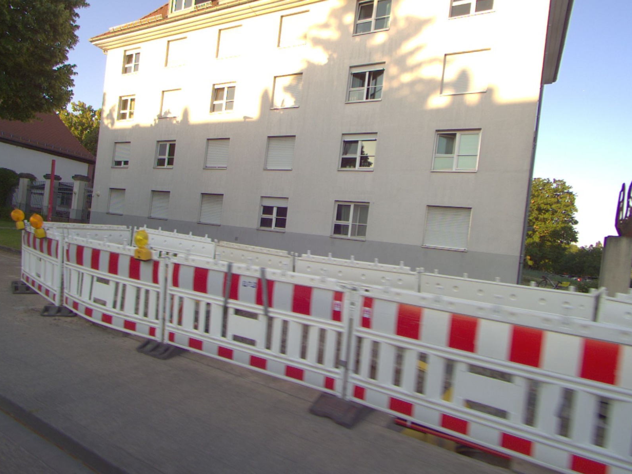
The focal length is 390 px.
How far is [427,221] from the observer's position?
48.2ft

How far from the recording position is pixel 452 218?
47.1 feet

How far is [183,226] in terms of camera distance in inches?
792

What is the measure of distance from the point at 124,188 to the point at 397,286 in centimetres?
2085

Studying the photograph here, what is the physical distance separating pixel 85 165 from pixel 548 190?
212 ft

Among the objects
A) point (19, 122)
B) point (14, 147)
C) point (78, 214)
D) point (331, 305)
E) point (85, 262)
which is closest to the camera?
point (331, 305)

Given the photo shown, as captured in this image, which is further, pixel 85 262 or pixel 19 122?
pixel 19 122

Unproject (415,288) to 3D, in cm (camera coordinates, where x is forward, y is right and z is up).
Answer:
(610, 153, -77)

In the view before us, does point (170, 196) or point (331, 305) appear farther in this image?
point (170, 196)

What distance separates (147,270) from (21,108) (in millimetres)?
9418

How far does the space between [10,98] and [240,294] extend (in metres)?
10.6

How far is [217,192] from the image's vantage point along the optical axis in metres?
19.2

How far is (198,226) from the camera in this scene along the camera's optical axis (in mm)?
19630

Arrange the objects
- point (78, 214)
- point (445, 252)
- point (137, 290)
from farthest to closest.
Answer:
point (78, 214), point (445, 252), point (137, 290)

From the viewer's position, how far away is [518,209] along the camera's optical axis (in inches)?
525

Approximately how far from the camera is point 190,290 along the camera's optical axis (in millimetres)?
4046

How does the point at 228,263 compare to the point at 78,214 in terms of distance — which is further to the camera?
the point at 78,214

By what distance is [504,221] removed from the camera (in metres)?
13.5

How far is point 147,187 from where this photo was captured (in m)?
21.6

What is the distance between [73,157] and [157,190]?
24.6 m

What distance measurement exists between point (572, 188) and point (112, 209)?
220ft

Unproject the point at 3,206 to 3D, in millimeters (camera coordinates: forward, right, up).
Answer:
(28923, -24221, 2272)

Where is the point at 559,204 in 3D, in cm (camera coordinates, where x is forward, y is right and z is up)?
(6228, 3729, 473)
